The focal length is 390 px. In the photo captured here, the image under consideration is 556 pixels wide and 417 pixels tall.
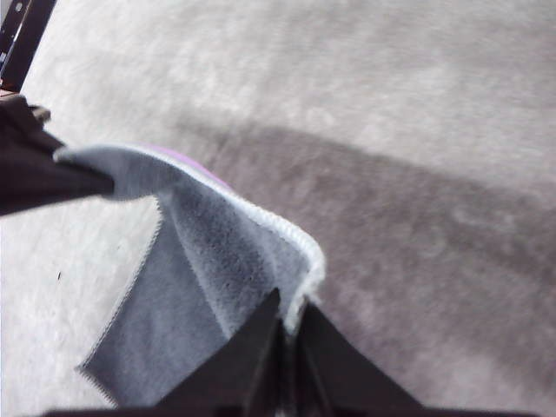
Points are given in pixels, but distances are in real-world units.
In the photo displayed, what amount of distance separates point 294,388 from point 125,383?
0.227 m

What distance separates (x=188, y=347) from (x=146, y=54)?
0.310 meters

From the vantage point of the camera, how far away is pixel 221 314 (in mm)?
215

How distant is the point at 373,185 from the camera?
0.197 meters

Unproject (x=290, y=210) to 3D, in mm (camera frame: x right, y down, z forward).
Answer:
(3, 2, 229)

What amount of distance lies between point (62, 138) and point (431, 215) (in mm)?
494

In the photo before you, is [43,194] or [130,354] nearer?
[43,194]

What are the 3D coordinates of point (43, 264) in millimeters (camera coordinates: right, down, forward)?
(-271, 64, 443)

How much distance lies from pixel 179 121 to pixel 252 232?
0.188 metres

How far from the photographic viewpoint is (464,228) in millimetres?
164

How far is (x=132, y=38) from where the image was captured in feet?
1.471

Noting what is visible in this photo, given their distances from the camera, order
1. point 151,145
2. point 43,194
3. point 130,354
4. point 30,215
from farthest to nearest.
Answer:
point 30,215 → point 151,145 → point 130,354 → point 43,194

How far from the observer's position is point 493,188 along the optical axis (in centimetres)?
16.1

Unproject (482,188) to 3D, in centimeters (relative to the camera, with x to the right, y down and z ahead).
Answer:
(8.2, -0.8, 16.4)

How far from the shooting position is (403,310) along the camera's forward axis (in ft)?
0.564

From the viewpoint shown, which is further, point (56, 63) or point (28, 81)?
point (28, 81)

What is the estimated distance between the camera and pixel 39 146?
0.658ft

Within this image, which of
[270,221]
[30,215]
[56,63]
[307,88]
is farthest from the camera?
[56,63]

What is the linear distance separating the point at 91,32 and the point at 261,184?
0.452 m

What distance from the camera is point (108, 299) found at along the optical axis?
0.334m

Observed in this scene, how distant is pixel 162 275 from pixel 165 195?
79 mm

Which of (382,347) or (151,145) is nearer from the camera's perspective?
(382,347)

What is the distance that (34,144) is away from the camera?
199 mm
